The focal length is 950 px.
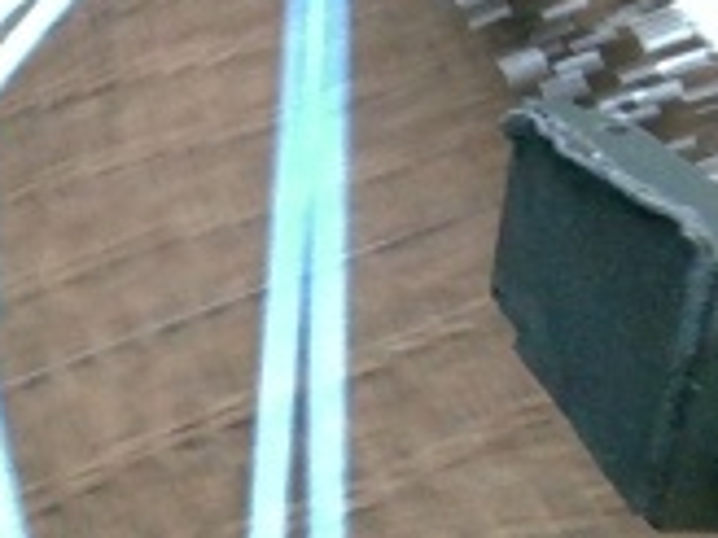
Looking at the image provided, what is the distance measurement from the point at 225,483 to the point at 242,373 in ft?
0.087

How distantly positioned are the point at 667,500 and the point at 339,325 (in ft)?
0.479

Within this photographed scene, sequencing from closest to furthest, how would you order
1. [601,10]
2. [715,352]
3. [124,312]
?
1. [715,352]
2. [124,312]
3. [601,10]

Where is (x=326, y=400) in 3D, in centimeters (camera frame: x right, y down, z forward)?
(-0.9, 3.1, 22.7)

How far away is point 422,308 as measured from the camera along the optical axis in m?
0.245

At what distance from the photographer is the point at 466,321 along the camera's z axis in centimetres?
24.6

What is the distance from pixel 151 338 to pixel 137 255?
22 millimetres

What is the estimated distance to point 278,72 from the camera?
267mm

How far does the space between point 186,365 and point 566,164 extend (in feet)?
0.441

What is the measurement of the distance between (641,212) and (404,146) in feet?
0.570

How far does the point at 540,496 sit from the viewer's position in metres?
0.230

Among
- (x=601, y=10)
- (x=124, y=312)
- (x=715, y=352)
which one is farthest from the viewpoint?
(x=601, y=10)

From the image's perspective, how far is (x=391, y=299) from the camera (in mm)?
244

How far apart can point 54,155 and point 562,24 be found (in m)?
0.139

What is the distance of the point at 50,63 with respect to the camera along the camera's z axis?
0.250 metres

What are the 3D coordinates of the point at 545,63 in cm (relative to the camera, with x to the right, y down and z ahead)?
(5.0, -5.7, 27.4)

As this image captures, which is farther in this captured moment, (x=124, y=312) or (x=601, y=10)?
(x=601, y=10)

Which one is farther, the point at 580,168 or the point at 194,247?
the point at 194,247

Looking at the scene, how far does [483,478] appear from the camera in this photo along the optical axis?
0.229 m

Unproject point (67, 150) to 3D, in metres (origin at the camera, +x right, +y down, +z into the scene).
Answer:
(-0.076, -0.031, 0.239)

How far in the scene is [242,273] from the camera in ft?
0.776

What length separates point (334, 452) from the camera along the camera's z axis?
222 mm
